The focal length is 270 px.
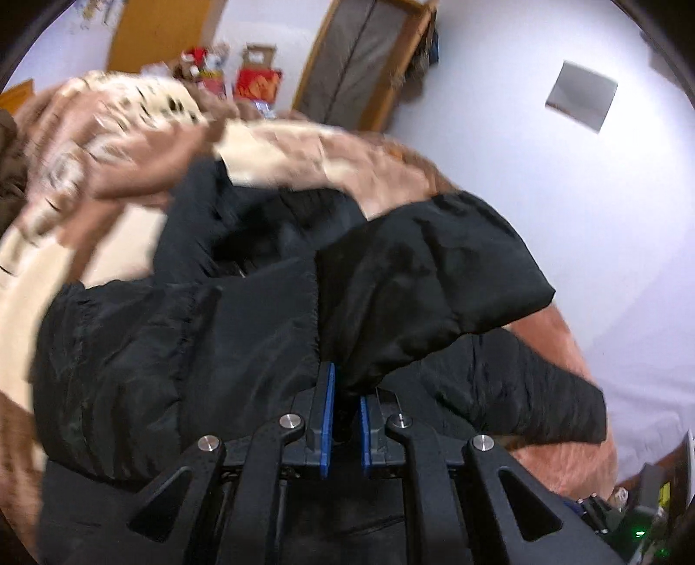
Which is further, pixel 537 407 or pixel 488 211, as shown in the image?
pixel 537 407

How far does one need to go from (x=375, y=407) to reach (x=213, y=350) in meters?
0.09

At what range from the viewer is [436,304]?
8.3 centimetres

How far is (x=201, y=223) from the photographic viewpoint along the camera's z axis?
0.908 feet

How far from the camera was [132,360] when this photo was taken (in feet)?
0.36

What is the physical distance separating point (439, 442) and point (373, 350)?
3.9 centimetres

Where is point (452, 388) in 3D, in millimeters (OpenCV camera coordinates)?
(127, 104, 282)

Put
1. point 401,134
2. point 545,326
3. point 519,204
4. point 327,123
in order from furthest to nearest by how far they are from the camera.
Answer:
point 327,123
point 401,134
point 519,204
point 545,326

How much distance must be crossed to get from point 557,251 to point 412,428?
4.518 ft

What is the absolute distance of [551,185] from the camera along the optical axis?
945 mm

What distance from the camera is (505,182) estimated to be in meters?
1.22

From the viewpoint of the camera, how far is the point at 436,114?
5.581ft

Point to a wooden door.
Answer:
[361, 64]

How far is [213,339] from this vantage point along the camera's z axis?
13.5 cm

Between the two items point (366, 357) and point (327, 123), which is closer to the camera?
point (366, 357)

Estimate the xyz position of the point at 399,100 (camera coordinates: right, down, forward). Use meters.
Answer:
(0.566, -2.028, 2.144)

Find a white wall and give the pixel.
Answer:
[608,217]

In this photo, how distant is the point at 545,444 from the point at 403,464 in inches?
16.67

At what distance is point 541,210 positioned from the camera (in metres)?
1.03
